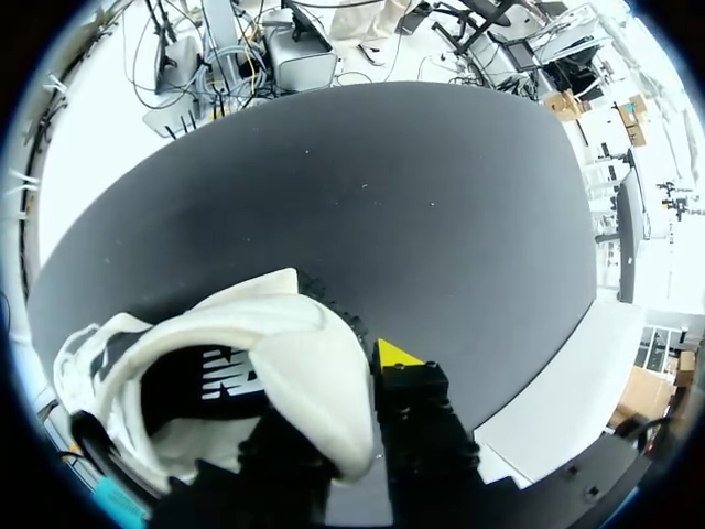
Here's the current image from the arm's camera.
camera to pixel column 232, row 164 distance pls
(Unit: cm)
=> roughly 14.7 centimeters
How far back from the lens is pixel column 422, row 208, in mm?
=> roughly 181 millimeters
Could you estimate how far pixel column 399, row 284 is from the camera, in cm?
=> roughly 17.8 centimeters
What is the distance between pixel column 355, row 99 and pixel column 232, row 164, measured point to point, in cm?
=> roughly 11.5 centimeters
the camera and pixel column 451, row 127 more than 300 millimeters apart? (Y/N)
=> N
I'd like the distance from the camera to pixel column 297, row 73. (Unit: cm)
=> roughly 62.6 centimeters
